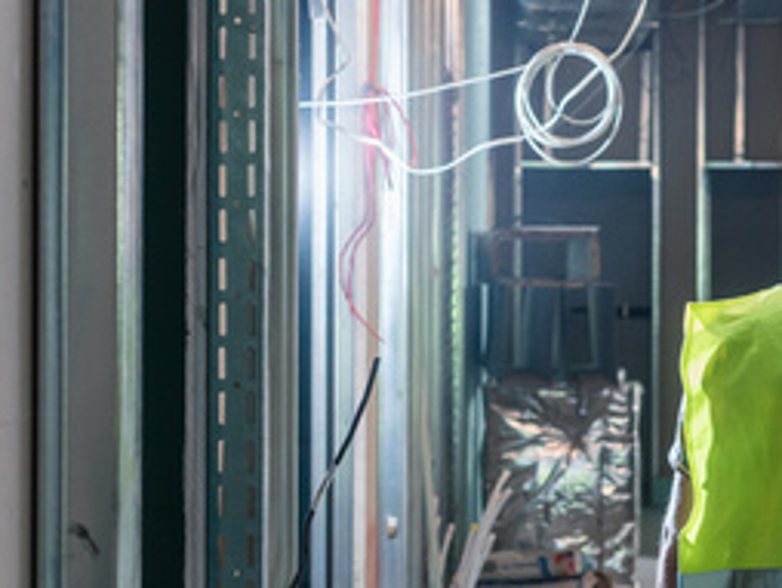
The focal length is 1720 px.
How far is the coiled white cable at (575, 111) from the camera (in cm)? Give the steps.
Opposite edges: (568, 41), (568, 165)
Actual span ≈ 31.5 cm
Span in pixels = 165 - 41 = 124 px
Depth = focal length × actual span / span in pixels = 1720 × 31.5 / 124 = 436.9 cm
